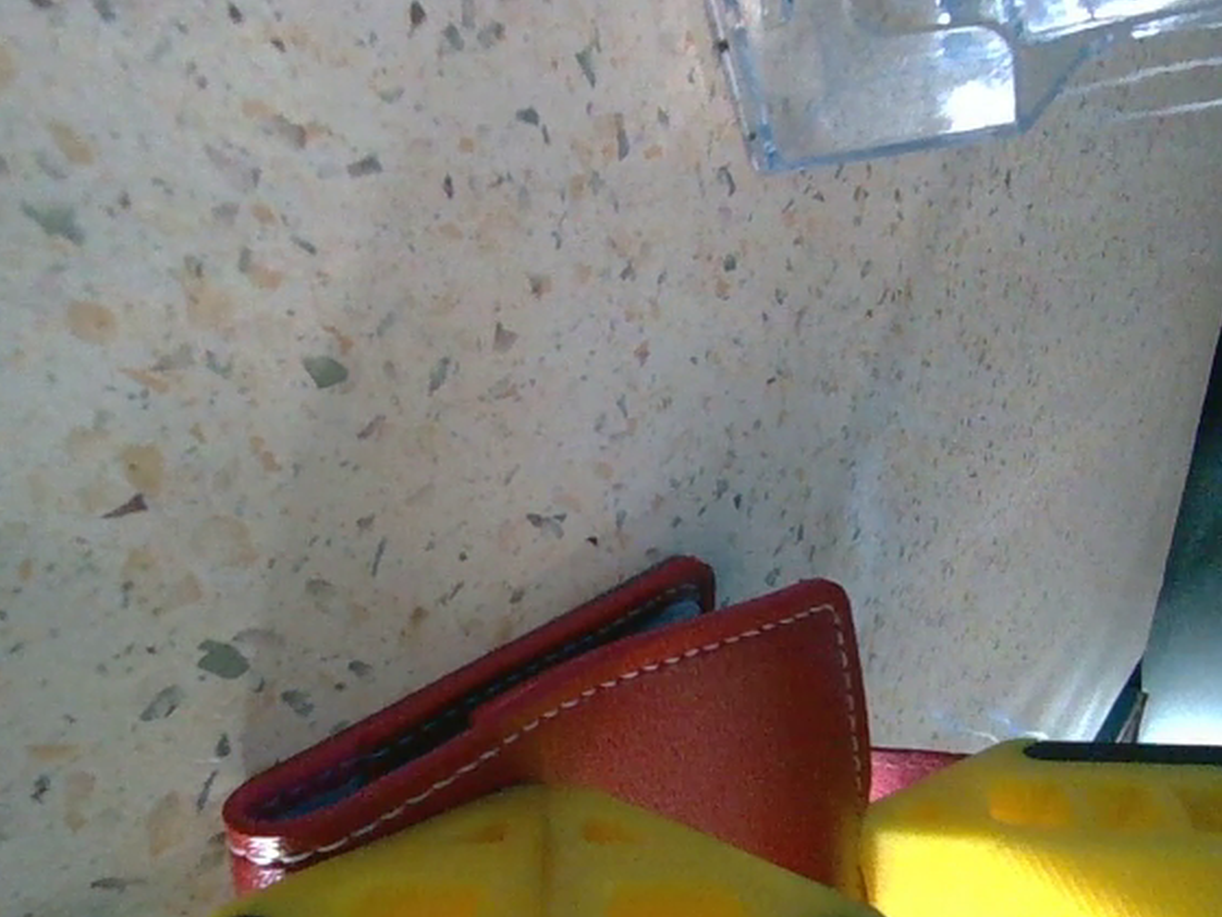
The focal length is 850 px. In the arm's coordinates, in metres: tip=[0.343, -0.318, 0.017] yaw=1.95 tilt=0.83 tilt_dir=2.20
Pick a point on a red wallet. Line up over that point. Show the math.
Red wallet: pixel (719, 719)
Where the gripper would land: (475, 788)
Error right in the image ≈ 0.025 m
Error up in the image ≈ 0.006 m
Image right, in the arm's axes = (cos(yaw), sin(yaw)) = (cos(1.95), sin(1.95)) = (-0.370, 0.929)
Image up, in the arm's axes = (-sin(yaw), cos(yaw)) = (-0.929, -0.370)
Move = error right × image right + error up × image up = 0.025 × (-0.370, 0.929) + 0.006 × (-0.929, -0.370) = (-0.015, 0.021) m
Target = tip + move = (0.343, -0.318) + (-0.015, 0.021) = (0.328, -0.297) m
Length of the move = √((-0.015)² + 0.021²) = 0.026 m
Lined up already (within 0.02 m)? 0.026 ≥ 0.02, so no
